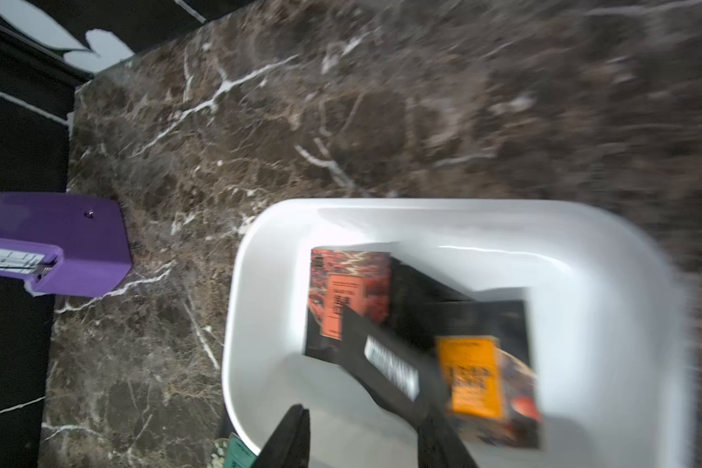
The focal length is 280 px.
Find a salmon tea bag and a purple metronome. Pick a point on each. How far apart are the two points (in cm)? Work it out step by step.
Salmon tea bag: pixel (347, 292), depth ≈ 22.6 cm
Purple metronome: pixel (50, 239), depth ≈ 30.8 cm
Gap in the image plane ≈ 33.3 cm
Depth gap = 30.8 − 22.6 = 8.2 cm
Total distance = √(gap in the image plane² + depth gap²) = √(33.3² + 8.2²) = 34.3 cm
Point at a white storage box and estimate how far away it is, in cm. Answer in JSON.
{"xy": [267, 239], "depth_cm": 21.2}
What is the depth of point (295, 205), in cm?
19.1
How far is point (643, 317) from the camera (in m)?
0.126
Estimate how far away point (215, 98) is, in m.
0.328
